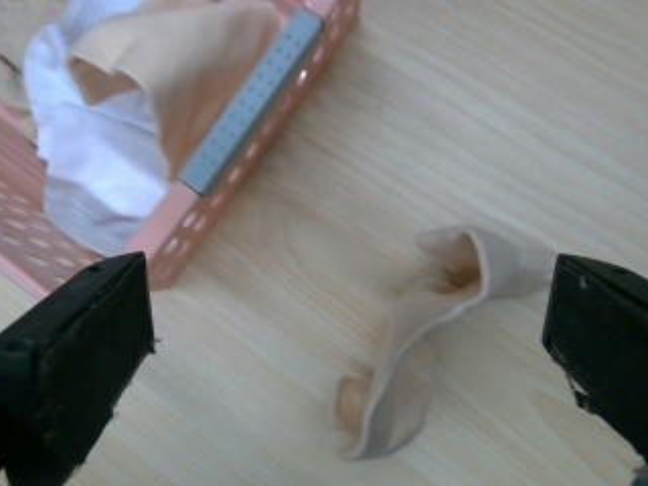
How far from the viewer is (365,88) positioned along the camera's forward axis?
24.4 centimetres

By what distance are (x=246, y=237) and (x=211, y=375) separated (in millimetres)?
76

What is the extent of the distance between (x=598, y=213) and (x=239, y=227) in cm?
18.7

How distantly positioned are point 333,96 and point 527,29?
11.1cm

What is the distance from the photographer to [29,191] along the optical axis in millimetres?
242

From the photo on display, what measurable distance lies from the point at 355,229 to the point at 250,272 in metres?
0.061

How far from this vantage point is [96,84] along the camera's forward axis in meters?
0.190

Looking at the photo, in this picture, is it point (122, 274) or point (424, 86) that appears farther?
point (424, 86)

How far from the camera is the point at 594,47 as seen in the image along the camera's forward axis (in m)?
0.240

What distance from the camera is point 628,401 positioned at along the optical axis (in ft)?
0.244

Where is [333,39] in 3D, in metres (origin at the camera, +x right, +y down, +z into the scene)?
(0.004, -0.104, 0.224)

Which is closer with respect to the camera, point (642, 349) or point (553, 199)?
point (642, 349)

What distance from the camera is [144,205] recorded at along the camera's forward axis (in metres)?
0.232

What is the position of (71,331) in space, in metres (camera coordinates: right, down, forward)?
(-0.037, 0.013, 0.063)

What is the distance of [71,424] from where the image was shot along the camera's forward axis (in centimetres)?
6.4

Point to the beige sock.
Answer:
(422,331)

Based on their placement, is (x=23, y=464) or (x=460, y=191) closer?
(x=23, y=464)

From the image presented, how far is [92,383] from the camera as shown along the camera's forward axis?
0.227ft
